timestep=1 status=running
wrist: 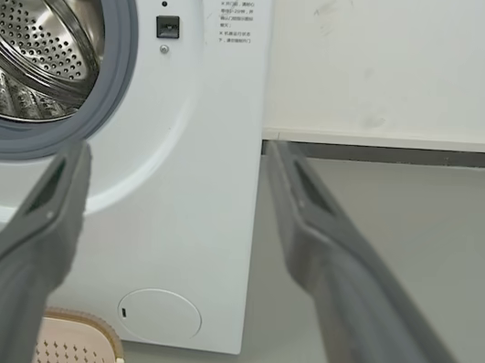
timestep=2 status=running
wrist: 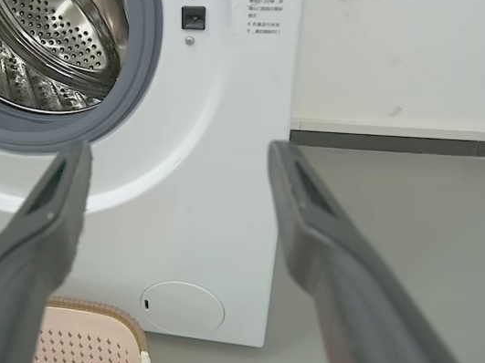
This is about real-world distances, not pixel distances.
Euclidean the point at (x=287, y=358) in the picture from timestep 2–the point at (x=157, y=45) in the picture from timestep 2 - 49.0 cm
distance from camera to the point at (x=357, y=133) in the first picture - 114.6 cm
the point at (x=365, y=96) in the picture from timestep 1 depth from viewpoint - 109.2 cm
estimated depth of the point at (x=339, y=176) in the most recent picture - 107.3 cm
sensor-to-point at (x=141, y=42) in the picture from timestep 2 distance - 42.8 cm
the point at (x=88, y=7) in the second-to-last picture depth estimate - 75.9 cm
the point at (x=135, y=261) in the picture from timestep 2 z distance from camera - 58.6 cm
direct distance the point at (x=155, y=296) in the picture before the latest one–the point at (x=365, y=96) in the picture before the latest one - 71.6 cm
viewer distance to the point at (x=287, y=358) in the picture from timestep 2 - 70.0 cm
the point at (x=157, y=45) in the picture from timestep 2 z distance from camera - 43.8 cm
